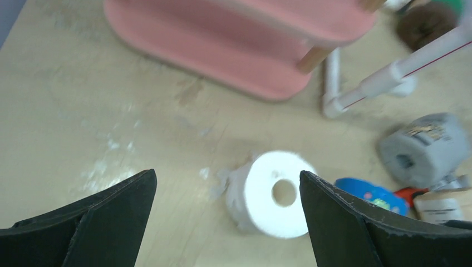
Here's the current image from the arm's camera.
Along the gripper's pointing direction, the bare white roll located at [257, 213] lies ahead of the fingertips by 0.04 metres.
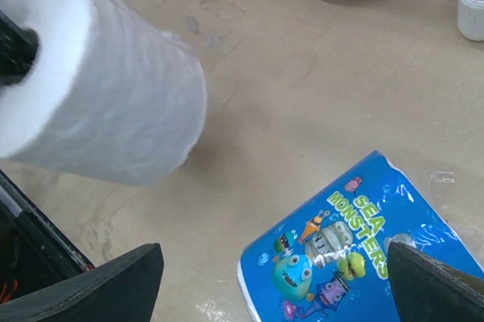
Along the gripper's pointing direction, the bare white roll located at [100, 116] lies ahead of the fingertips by 0.08 metres.
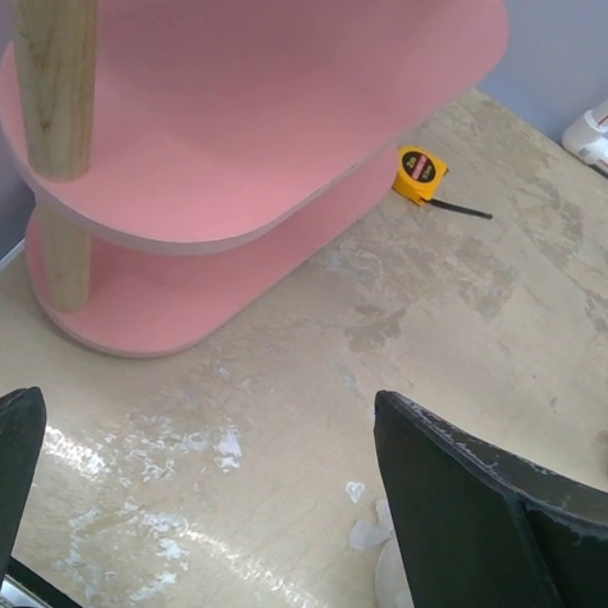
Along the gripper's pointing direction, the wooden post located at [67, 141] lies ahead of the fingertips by 0.14 metres.
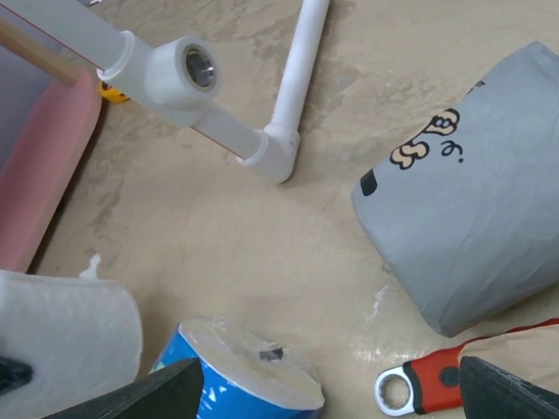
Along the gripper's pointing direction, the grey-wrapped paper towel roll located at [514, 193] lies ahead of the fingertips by 0.08 metres.
